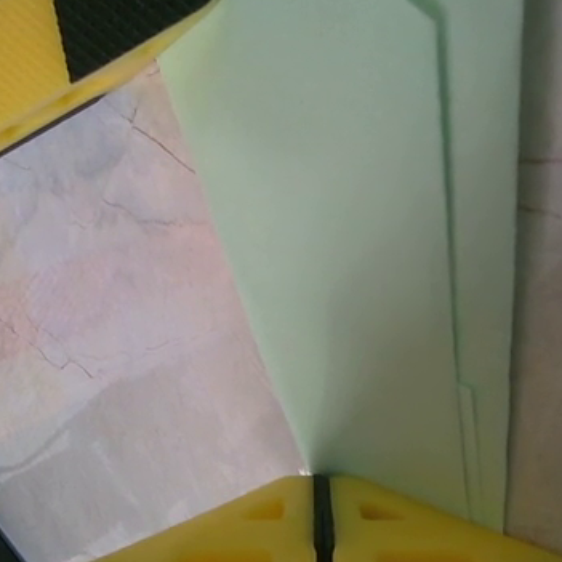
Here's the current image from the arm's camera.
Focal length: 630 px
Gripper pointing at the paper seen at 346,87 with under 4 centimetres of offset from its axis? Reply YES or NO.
NO
